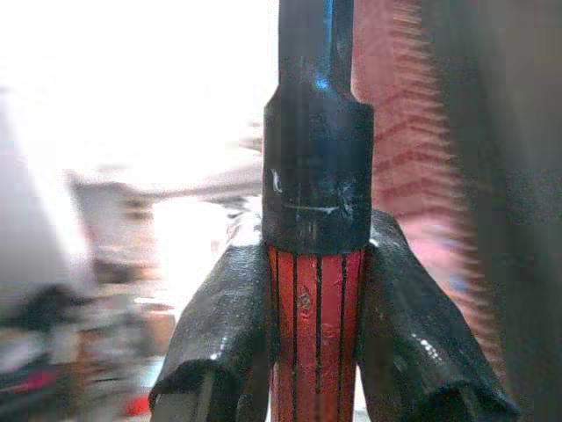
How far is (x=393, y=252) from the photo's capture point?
7.0 centimetres

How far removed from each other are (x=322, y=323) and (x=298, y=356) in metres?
0.010

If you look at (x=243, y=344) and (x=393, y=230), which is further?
(x=393, y=230)

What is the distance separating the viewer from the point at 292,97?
6.5cm

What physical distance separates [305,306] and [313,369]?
0.051 ft

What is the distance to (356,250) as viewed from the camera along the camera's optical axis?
71 mm

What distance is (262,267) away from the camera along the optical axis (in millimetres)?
69

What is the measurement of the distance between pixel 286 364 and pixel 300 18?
7.0 cm

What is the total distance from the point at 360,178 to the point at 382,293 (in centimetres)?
2.1

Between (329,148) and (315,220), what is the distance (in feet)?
0.044

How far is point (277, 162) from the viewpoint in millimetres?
68

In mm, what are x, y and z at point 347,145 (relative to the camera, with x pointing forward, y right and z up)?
(65, 12, 12)

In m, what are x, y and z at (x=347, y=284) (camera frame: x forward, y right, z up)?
(0.072, 0.013, -0.015)

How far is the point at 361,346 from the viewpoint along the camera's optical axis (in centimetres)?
7.5

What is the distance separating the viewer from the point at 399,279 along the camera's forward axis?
0.209 ft

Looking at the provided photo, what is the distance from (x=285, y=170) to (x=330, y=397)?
0.170ft

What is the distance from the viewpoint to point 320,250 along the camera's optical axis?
6.9cm

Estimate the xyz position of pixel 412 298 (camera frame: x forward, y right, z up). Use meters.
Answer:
(0.061, 0.022, -0.015)

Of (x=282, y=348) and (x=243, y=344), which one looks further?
(x=282, y=348)

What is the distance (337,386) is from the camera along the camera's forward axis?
79 mm
